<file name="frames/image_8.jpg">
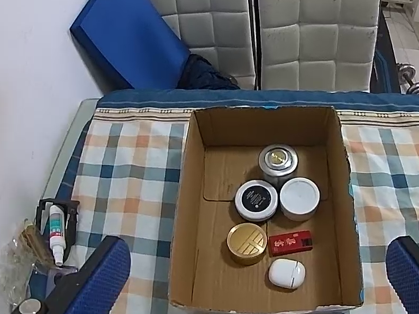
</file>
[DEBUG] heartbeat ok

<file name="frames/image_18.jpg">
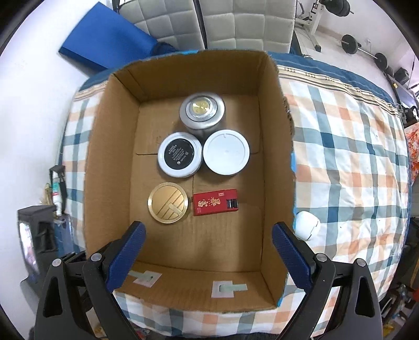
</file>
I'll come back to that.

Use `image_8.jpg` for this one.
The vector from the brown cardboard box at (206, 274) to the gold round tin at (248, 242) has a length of 89 millimetres.
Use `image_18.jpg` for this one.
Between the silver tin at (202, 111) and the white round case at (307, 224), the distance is 243 millimetres.
